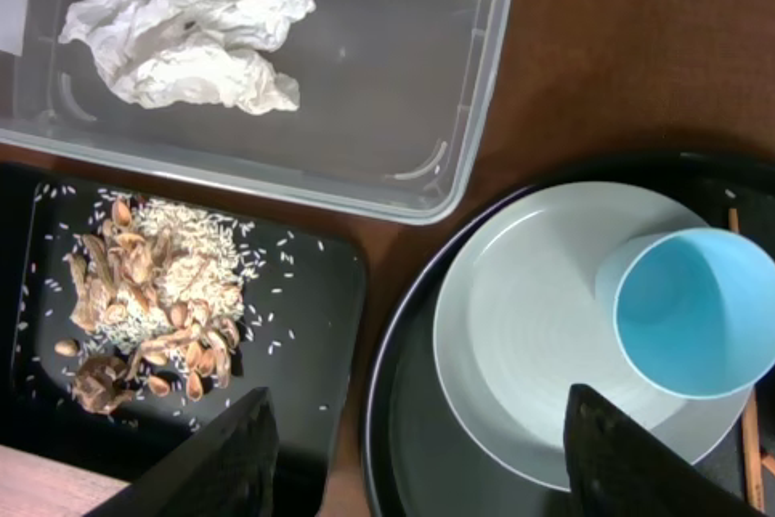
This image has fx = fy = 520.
Measured left/right from the fingertips, the pale round plate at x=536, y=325 sits 0.072m right.
Distance from the claw tips to the upright light blue cup is estimated at 0.255m.
Centering the tool tip on the crumpled white tissue calls for a sideways translation of 0.140m left.
Aligning the TCP with the shallow black rectangular tray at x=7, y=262 requires a shift to the left.
Only counting the approach direction, the pale round plate is forward of the fingertip plane by 0.201m.
